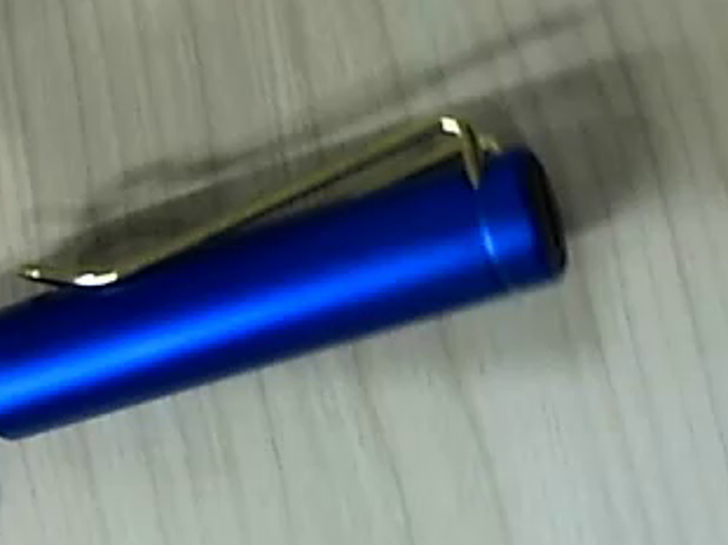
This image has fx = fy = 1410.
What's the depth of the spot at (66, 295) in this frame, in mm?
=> 133 millimetres
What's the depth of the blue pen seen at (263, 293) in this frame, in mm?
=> 123 millimetres
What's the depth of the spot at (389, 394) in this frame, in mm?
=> 128 millimetres
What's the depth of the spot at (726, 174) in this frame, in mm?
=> 118 millimetres
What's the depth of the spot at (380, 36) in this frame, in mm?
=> 130 millimetres
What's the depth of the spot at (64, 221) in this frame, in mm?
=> 141 millimetres
